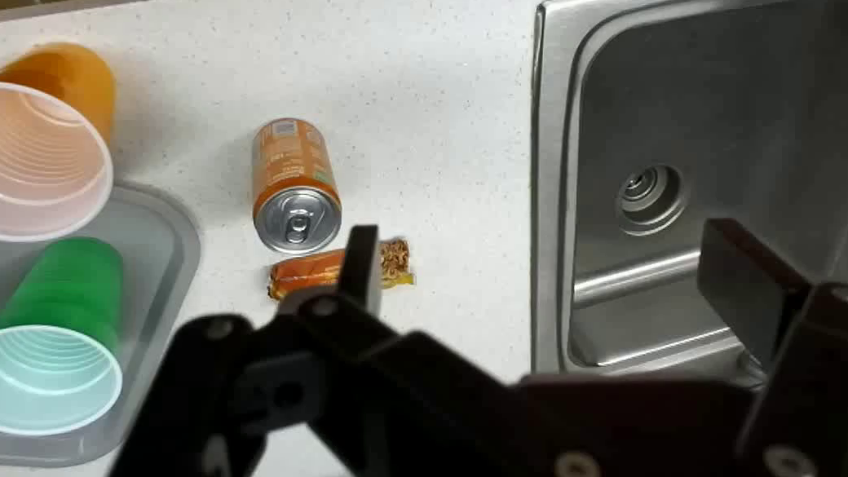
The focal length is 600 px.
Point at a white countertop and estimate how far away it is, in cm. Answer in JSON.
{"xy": [432, 96], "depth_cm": 47.7}
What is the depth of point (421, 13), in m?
0.442
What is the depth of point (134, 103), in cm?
41.9
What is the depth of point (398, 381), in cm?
8.6
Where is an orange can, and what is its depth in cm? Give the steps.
Pixel: (296, 177)
Edges: (253, 186), (336, 186)
Span in the image = 336 - 253 = 83 px
Real span ≈ 5.3 cm
Distance from the camera = focal length · real span / span in the image = 600 · 5.3 / 83 = 38.3 cm
